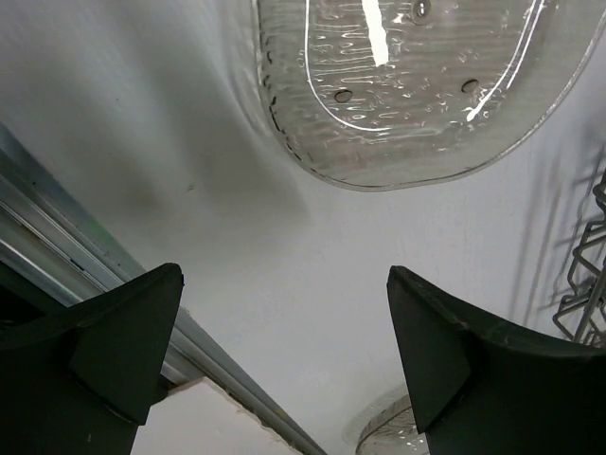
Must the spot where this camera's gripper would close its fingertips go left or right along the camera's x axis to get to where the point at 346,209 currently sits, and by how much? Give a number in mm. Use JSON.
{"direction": "right", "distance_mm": 33}

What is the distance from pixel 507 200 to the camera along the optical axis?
0.230 meters

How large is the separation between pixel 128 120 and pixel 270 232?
0.287ft

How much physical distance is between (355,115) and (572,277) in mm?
258

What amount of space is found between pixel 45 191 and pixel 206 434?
24.0 cm

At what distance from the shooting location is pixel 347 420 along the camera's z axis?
1.215ft

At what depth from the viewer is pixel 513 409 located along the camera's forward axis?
63 mm

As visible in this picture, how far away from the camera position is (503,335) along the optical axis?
0.255ft

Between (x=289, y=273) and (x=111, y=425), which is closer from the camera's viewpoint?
(x=111, y=425)

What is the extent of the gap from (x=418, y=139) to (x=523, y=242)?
0.442 feet

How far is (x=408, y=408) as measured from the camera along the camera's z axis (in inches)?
13.91

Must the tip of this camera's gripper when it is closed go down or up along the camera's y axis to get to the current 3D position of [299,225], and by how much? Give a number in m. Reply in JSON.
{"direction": "up", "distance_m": 0.020}

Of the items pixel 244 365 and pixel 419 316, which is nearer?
pixel 419 316

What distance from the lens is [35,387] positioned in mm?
69

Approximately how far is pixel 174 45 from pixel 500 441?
152 millimetres

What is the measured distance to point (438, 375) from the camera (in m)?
0.095

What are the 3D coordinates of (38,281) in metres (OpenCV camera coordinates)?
(-0.128, 0.025, 0.183)

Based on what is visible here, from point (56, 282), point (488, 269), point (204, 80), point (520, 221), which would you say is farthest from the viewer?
point (488, 269)

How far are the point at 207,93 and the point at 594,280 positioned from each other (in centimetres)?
35.0

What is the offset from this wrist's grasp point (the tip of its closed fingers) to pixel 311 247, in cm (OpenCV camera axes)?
(1.5, -0.7, 6.5)

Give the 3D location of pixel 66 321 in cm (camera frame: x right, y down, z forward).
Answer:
(-5.4, 2.2, 8.7)

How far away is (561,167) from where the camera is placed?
0.223 m

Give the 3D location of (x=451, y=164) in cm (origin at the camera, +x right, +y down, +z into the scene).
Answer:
(8.1, -3.5, 19.4)

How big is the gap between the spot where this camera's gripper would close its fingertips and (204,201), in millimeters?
57

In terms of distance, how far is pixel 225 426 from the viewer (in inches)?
11.99

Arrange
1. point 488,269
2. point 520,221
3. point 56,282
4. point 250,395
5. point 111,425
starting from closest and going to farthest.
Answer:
point 111,425 → point 56,282 → point 520,221 → point 488,269 → point 250,395
